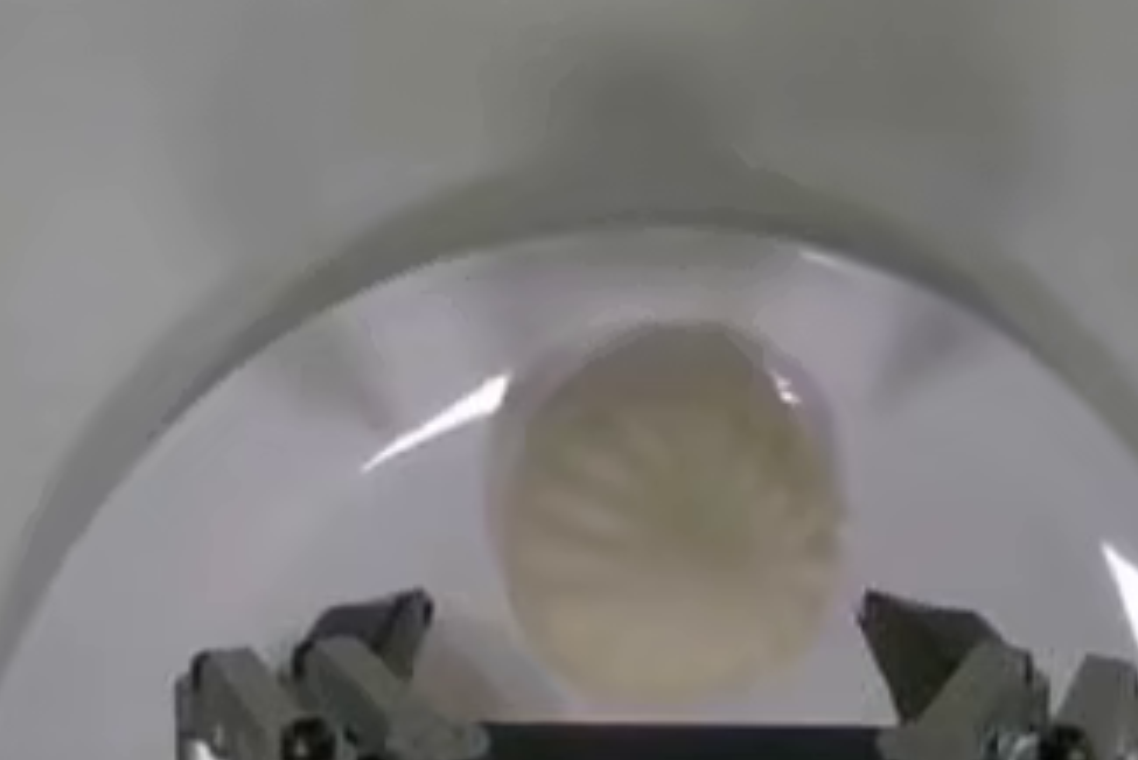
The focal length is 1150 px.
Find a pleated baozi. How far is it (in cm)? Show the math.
Pixel: (670, 513)
Edges: (488, 511), (842, 511)
Apparent size = 842 - 488 = 354 px
True size: about 8.4 cm
Depth = focal length * true size / apparent size = 1150 * 8.4 / 354 = 27.3 cm
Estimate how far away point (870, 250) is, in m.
0.29
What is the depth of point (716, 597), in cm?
27.1
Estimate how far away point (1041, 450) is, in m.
0.28
